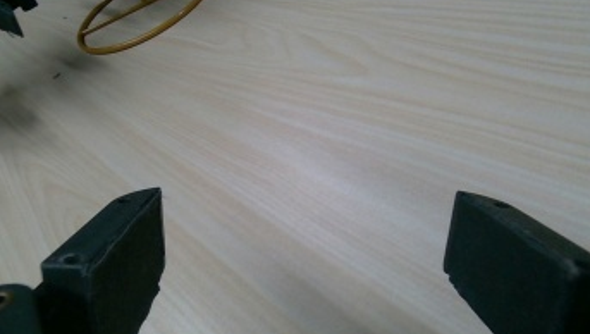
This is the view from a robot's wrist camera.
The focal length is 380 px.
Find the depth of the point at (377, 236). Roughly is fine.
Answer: Roughly 153 mm from the viewpoint.
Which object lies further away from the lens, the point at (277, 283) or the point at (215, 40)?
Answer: The point at (215, 40), by depth.
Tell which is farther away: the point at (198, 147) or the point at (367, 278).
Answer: Looks like the point at (198, 147).
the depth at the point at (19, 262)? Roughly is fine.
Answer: Somewhere near 206 mm.
